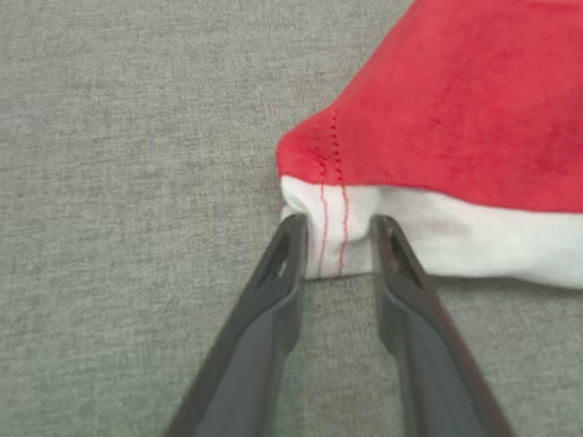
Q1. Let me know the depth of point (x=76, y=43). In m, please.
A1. About 0.145 m.

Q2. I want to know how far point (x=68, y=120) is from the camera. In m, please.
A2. About 0.129 m.

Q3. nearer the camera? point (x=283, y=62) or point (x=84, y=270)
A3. Point (x=84, y=270).

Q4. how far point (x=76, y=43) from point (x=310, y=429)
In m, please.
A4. About 0.142 m.

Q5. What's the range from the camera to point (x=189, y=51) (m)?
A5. About 0.141 m.

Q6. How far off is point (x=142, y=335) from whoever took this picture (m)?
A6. About 0.100 m.

